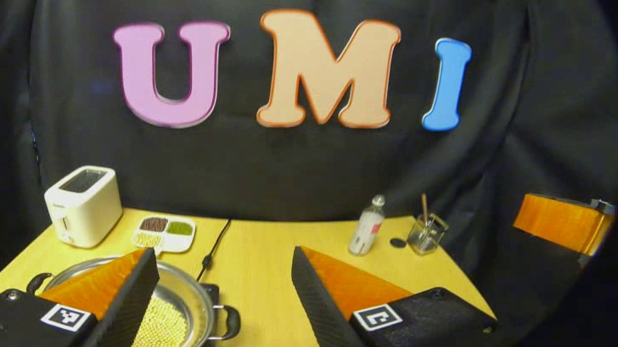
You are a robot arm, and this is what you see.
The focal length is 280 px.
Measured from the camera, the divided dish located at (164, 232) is 62.4 centimetres away.
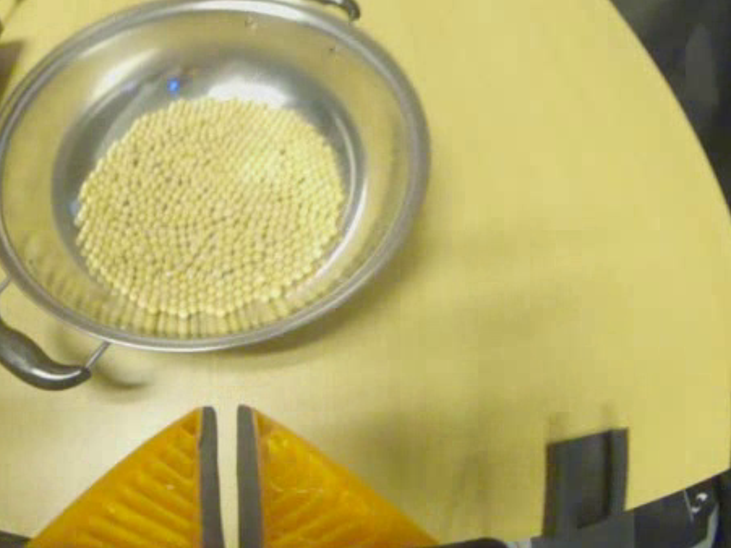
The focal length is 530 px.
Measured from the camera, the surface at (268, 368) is 29.8 centimetres away.
